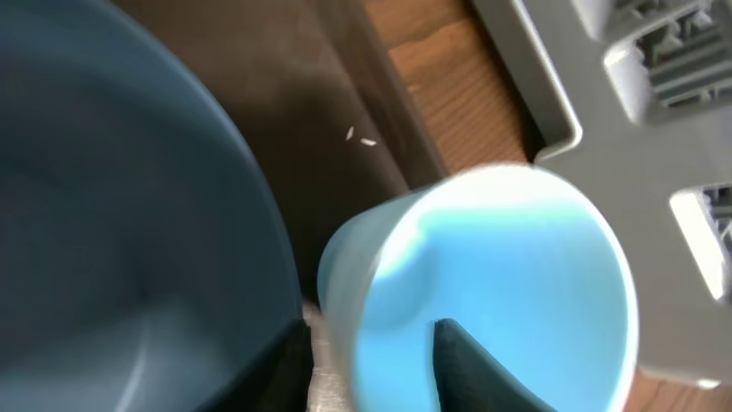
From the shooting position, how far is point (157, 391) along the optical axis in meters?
0.126

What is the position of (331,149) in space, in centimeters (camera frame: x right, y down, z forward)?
(-1.7, -2.5, 16.2)

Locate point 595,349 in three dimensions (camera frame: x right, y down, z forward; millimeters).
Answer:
(63, 40, 103)

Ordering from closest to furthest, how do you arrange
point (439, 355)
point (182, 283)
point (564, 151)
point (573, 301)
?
point (439, 355)
point (573, 301)
point (182, 283)
point (564, 151)

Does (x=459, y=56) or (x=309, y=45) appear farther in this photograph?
(x=459, y=56)

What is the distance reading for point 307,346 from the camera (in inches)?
3.56

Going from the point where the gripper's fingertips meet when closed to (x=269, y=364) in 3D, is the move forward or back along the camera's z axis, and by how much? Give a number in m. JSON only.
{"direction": "back", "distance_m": 0.027}

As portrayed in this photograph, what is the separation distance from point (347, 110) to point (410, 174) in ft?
0.136

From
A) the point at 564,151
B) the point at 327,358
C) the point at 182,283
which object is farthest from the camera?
the point at 564,151

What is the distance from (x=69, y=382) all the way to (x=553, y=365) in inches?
5.93

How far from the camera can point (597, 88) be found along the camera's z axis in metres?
0.164

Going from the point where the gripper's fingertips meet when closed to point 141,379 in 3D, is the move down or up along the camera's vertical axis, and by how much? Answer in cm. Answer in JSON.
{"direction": "down", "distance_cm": 2.5}

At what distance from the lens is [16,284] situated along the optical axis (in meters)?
0.115

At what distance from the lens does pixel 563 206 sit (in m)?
0.105

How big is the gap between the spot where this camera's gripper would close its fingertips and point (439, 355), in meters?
0.024

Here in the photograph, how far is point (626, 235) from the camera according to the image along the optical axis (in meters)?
0.189

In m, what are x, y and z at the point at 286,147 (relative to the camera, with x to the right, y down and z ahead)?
(-0.034, -0.025, 0.154)

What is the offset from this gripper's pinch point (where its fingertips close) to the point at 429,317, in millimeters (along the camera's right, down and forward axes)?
(20, 2, 24)

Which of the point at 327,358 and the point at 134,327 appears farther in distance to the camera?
the point at 327,358

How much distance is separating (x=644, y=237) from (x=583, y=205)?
0.372 ft

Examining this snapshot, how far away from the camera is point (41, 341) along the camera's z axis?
4.56 inches

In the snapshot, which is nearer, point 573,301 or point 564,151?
point 573,301

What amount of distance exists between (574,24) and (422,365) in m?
0.153

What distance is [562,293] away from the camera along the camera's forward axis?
0.111 metres

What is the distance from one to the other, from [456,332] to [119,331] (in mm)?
113

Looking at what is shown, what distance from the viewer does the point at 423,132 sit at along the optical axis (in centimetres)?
18.6

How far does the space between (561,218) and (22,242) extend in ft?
0.545
